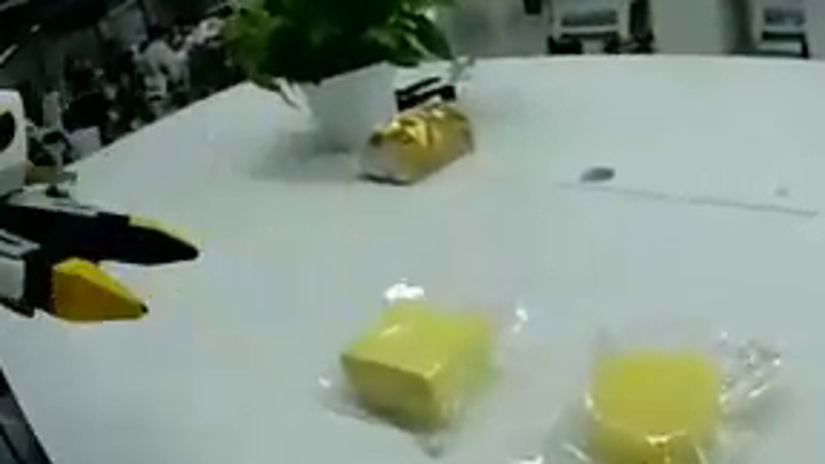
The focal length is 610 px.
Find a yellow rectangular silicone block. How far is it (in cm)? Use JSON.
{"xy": [419, 365], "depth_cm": 38.2}
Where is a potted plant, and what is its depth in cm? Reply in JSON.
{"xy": [345, 15], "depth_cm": 85.6}
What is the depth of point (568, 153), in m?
0.761
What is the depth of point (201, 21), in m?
5.620
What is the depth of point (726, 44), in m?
2.864
